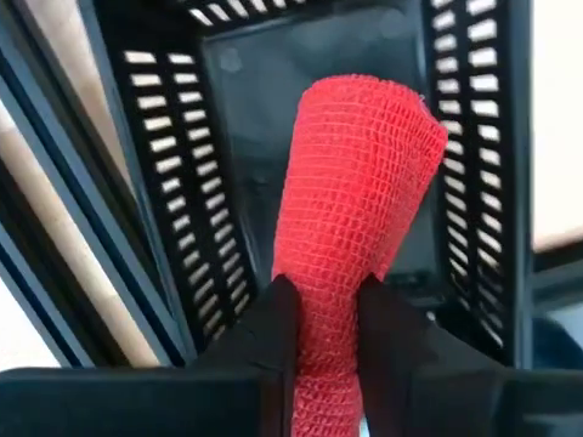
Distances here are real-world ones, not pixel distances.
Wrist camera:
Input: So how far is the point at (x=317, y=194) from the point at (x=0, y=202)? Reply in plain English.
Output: Best guess: 17.2 cm.
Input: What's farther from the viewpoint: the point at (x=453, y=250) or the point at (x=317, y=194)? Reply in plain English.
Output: The farther one is the point at (x=453, y=250).
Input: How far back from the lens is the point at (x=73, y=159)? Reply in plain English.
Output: The camera is 16.7 cm from the point at (x=73, y=159).
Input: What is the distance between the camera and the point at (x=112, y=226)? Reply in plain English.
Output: 17.5 cm or so.
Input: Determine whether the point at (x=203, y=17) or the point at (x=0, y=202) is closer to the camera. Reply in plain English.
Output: Should be the point at (x=203, y=17).
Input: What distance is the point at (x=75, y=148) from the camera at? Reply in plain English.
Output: 16.7 cm.
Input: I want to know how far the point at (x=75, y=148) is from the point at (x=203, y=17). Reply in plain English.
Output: Estimated: 7.8 cm.
